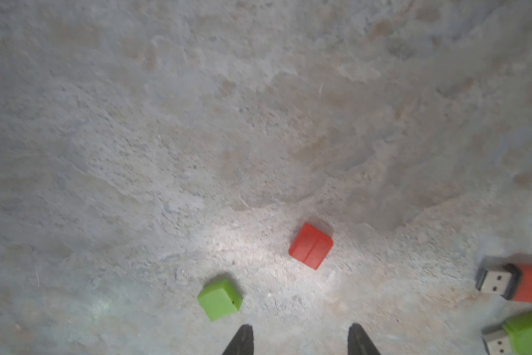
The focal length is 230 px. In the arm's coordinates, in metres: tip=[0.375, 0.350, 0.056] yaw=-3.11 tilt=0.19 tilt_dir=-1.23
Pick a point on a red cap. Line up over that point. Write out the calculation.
Red cap: pixel (310, 245)
Spot straight below the gripper: (305, 279)
Gap right in the image ≈ 0.002 m
Gap up in the image ≈ 0.024 m
Image right, in the arm's axes = (cos(yaw), sin(yaw)) = (cos(-3.11), sin(-3.11)) = (-1.000, -0.032)
Image up, in the arm's axes = (-sin(yaw), cos(yaw)) = (0.032, -1.000)
Move = gap right × image right + gap up × image up = 0.002 × (-1.000, -0.032) + 0.024 × (0.032, -1.000) = (-0.001, -0.024) m
Goal = tip + move = (0.375, 0.350) + (-0.001, -0.024) = (0.374, 0.326) m
Distance to move = √((-0.001)² + (-0.024)²) = 0.024 m
Lined up before moving (within 0.02 m)? 0.024 ≥ 0.02, so no
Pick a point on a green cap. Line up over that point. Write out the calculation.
Green cap: pixel (219, 300)
Spot straight below the gripper: (305, 279)
Gap right in the image ≈ -0.047 m
Gap up in the image ≈ -0.009 m
Image right, in the arm's axes = (cos(yaw), sin(yaw)) = (cos(-3.11), sin(-3.11)) = (-1.000, -0.032)
Image up, in the arm's axes = (-sin(yaw), cos(yaw)) = (0.032, -1.000)
Move = gap right × image right + gap up × image up = -0.047 × (-1.000, -0.032) + (-0.009) × (0.032, -1.000) = (0.047, 0.011) m
Goal = tip + move = (0.375, 0.350) + (0.047, 0.011) = (0.422, 0.361) m
Distance to move = √(0.047² + 0.011²) = 0.048 m
Lined up before moving (within 0.02 m)? 0.048 ≥ 0.02, so no
